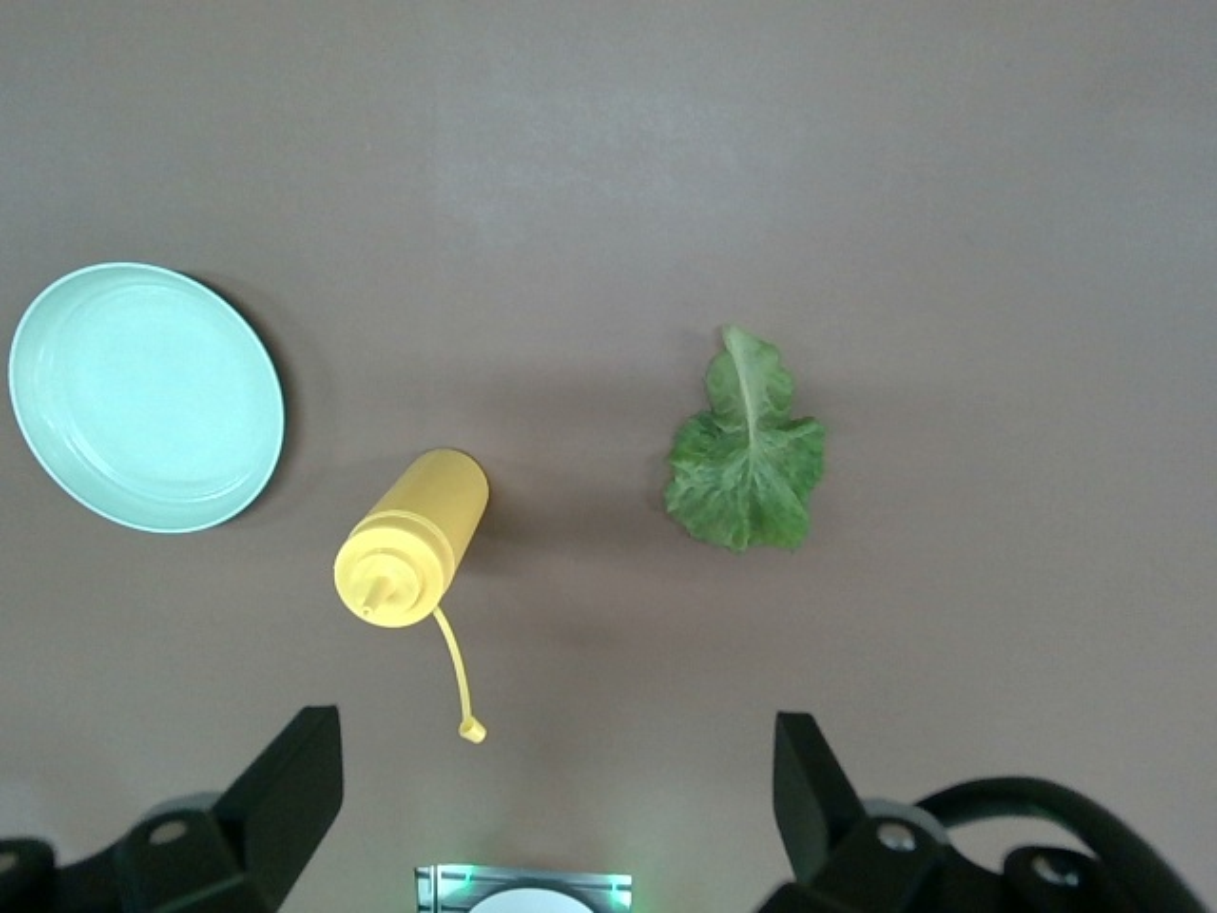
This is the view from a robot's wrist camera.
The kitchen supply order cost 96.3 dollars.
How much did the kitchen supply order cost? The kitchen supply order cost 96.3 dollars.
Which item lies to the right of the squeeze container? A green lettuce leaf lies to the right of the squeeze container.
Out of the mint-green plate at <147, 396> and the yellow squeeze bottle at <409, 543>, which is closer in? yellow squeeze bottle
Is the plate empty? Yes, it is empty.
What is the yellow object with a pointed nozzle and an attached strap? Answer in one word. Bottle
